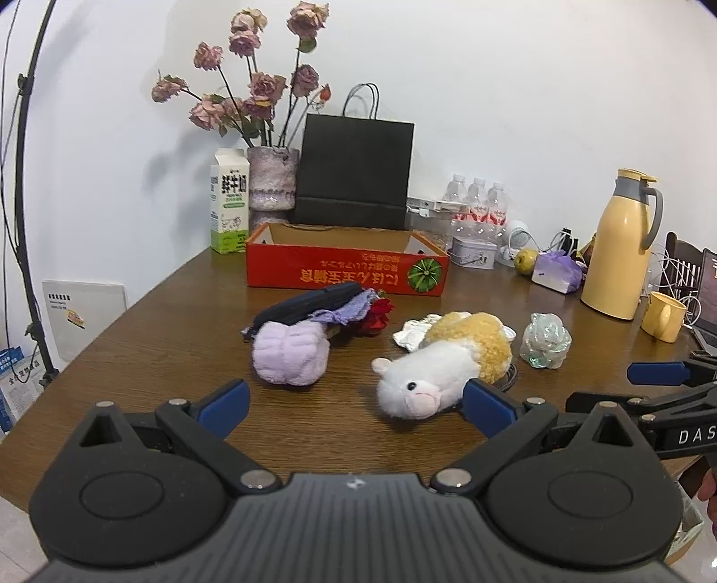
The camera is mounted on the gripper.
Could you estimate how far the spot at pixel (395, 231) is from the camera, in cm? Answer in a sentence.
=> The estimated depth of the spot at pixel (395, 231) from the camera is 73.9 cm.
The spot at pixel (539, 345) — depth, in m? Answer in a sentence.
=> The spot at pixel (539, 345) has a depth from the camera of 0.341 m.
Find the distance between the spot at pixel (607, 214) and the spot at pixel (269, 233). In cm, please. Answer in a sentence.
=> The Euclidean distance from the spot at pixel (607, 214) to the spot at pixel (269, 233) measures 73.8 cm.
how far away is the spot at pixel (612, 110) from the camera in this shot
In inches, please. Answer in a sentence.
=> The camera is separated from the spot at pixel (612, 110) by 30.4 in.
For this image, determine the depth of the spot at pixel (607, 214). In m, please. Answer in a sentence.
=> The distance from the camera to the spot at pixel (607, 214) is 0.546 m.
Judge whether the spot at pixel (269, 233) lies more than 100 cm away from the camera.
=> No.
